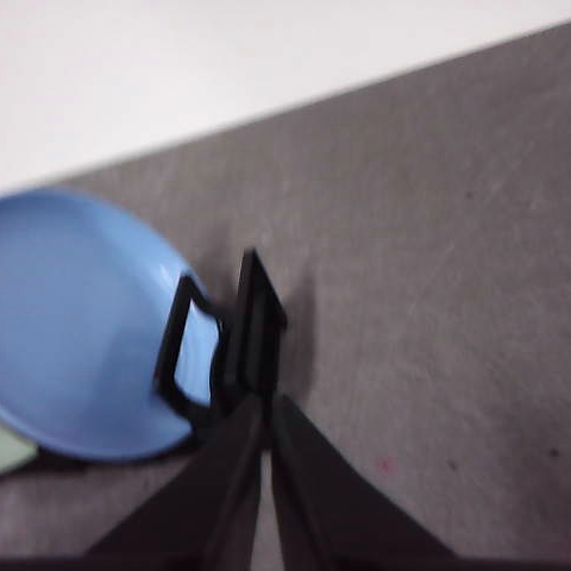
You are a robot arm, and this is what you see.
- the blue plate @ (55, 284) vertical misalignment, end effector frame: Down 6.1 cm
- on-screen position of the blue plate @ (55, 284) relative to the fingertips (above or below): Above
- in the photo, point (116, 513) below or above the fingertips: Below
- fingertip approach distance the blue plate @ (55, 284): 23.8 cm
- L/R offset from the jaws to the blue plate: Left 14.3 cm
